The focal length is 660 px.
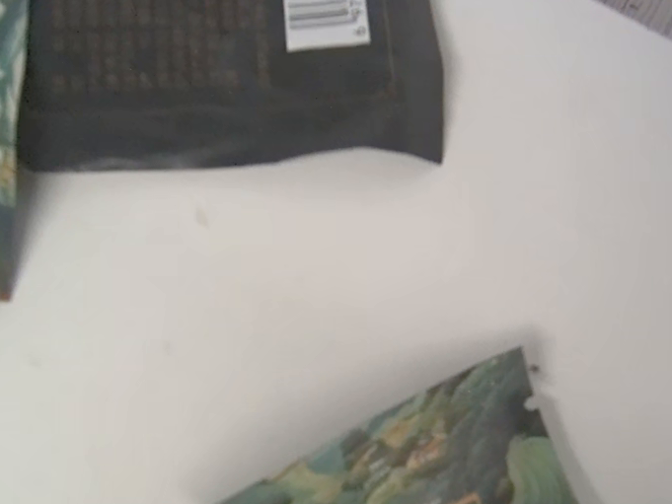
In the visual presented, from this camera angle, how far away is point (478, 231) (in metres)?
0.128

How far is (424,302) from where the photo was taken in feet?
0.400

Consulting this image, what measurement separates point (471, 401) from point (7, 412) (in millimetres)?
78

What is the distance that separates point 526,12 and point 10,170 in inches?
4.21

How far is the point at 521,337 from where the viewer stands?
11.9cm

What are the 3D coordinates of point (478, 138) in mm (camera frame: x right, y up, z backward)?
(29, 20, -137)

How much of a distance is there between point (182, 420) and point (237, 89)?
0.060m

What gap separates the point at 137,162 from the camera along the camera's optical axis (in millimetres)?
130

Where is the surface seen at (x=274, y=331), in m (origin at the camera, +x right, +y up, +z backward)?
(-0.011, -0.014, -0.119)

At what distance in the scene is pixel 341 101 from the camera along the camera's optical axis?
133 millimetres

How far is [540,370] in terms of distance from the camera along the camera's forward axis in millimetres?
117

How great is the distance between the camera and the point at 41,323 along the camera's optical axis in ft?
0.390

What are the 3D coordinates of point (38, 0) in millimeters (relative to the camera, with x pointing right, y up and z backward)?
(-57, 43, -143)

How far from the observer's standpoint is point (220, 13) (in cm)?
14.2

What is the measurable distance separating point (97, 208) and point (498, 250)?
0.075 metres

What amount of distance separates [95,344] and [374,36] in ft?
0.251

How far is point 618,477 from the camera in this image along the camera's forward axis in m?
0.109
